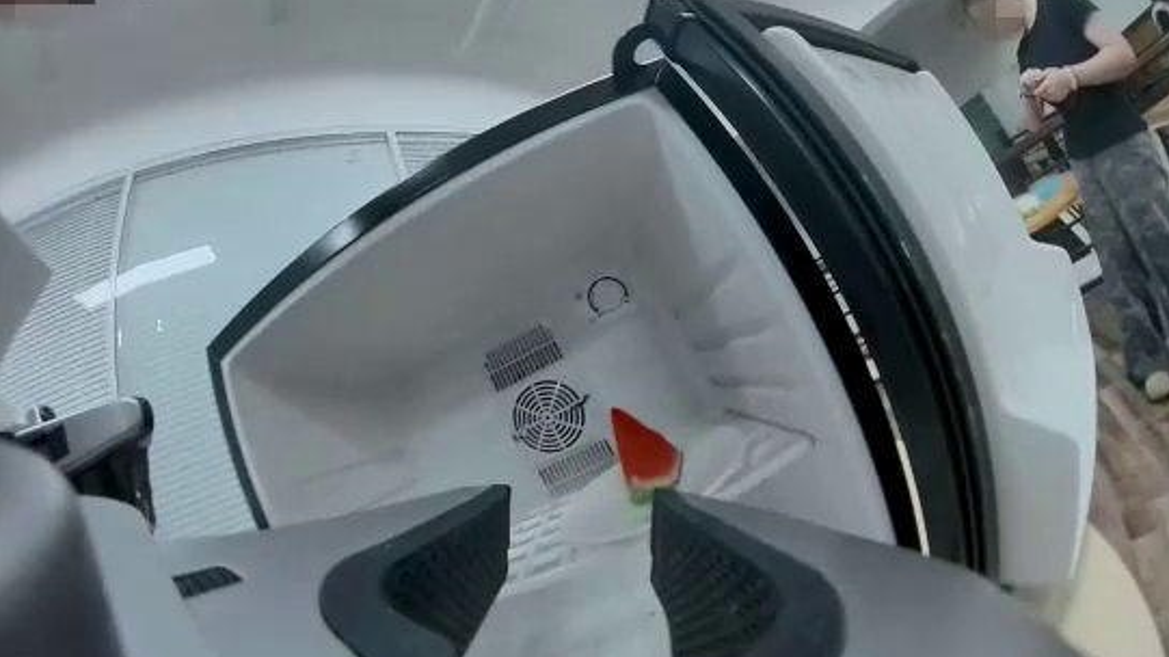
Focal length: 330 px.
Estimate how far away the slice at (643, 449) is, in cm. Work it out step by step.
Actual size ~ 4.0 cm
Edge pixels: (616, 458), (670, 442)
Apparent size = sqrt((670 - 616)**2 + (458 - 442)**2) = 56 px
Depth = focal length * actual size / apparent size = 330 * 4.0 / 56 = 23.6 cm
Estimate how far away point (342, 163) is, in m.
1.03
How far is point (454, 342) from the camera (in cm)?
37.5
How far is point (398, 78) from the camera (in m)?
1.35
